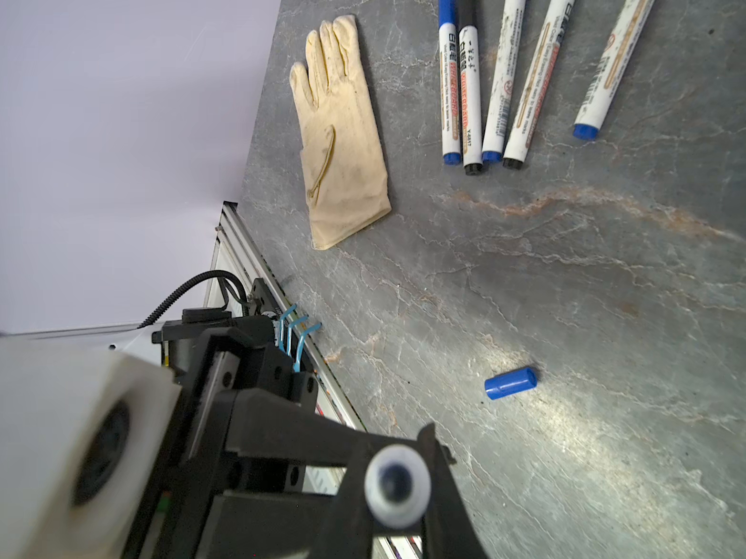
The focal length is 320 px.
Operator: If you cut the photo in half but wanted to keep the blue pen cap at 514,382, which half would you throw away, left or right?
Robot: left
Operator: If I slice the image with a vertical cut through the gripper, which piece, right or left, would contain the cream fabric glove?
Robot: left
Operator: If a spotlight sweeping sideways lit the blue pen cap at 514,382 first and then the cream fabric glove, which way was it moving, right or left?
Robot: left
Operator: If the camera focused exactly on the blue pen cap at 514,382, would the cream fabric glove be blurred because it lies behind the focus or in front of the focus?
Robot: behind the focus
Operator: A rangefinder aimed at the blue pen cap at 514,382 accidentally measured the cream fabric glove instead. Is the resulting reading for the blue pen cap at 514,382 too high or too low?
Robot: too high
